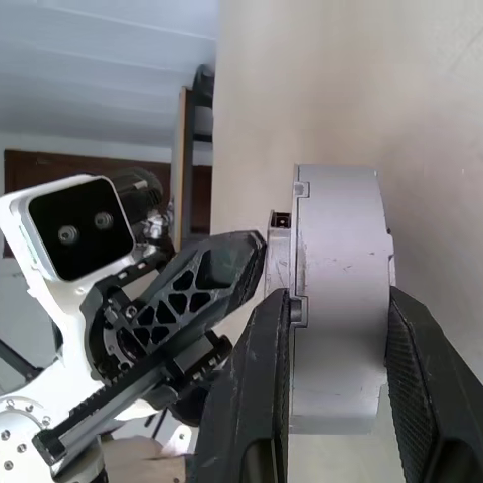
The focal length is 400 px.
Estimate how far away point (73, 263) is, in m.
0.160
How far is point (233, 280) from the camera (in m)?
0.123
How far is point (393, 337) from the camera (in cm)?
8.6
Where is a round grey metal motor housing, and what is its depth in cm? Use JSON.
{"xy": [340, 292], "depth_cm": 9.0}
